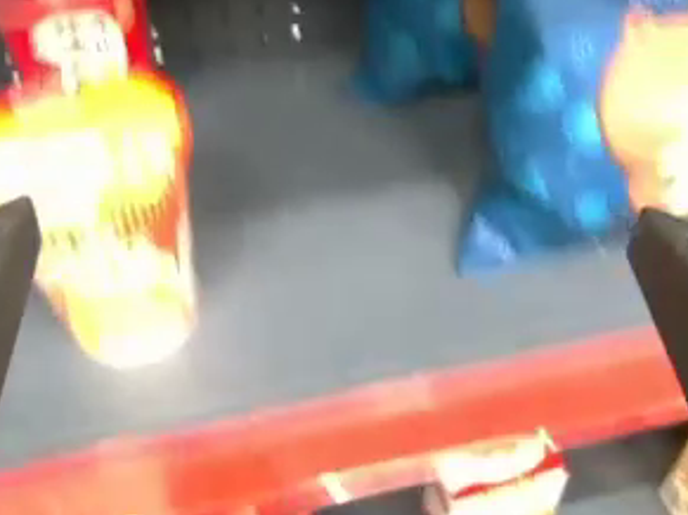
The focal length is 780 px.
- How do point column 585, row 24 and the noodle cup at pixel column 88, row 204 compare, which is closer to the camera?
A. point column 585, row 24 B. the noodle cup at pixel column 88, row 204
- B. the noodle cup at pixel column 88, row 204
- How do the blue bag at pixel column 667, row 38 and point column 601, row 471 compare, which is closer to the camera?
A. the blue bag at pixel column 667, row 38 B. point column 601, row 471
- A. the blue bag at pixel column 667, row 38
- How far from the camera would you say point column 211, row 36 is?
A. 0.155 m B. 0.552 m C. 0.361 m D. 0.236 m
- B. 0.552 m
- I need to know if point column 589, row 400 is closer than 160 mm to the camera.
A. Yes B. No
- B. No
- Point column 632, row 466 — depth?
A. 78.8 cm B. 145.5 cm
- A. 78.8 cm
